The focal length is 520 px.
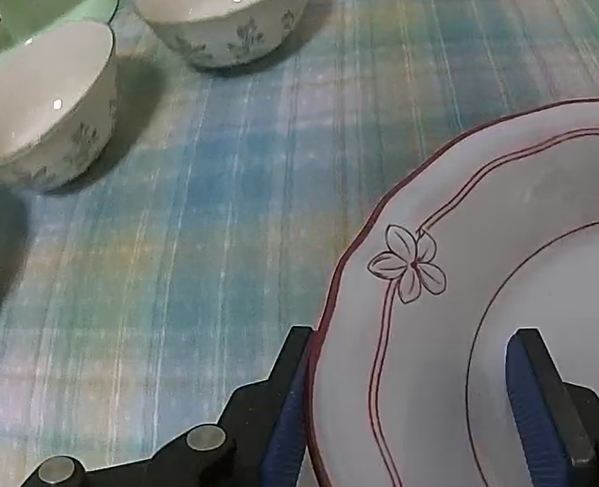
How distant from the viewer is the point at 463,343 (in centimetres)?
12.3

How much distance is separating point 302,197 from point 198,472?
0.214 metres

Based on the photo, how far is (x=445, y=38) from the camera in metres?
0.328

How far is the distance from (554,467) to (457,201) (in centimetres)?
7.7

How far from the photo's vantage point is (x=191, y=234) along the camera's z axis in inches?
11.15

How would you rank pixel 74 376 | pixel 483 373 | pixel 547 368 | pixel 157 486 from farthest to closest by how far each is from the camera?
pixel 74 376, pixel 483 373, pixel 547 368, pixel 157 486

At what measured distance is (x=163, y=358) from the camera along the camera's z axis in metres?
0.247

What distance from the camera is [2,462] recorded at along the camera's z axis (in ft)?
0.765

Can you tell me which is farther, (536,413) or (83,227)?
(83,227)

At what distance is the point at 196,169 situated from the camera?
30.8 cm

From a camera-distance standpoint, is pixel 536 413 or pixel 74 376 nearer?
pixel 536 413

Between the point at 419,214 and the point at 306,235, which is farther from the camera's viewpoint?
the point at 306,235

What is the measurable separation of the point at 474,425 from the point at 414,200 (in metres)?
0.059

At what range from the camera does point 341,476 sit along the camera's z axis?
9.3cm

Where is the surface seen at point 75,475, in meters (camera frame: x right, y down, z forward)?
(-0.039, 0.038, 0.074)

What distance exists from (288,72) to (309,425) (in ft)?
0.933

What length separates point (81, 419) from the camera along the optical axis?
0.238 meters

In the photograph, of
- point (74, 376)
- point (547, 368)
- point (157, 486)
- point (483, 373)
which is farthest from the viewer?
point (74, 376)

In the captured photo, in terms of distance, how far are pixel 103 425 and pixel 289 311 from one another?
11.2 cm

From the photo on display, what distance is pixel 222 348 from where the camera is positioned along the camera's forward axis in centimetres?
24.3

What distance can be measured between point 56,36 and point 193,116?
0.122m

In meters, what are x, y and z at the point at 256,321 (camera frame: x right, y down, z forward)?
(-0.021, 0.037, 0.247)

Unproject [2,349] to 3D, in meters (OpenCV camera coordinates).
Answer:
(-0.181, 0.064, 0.271)
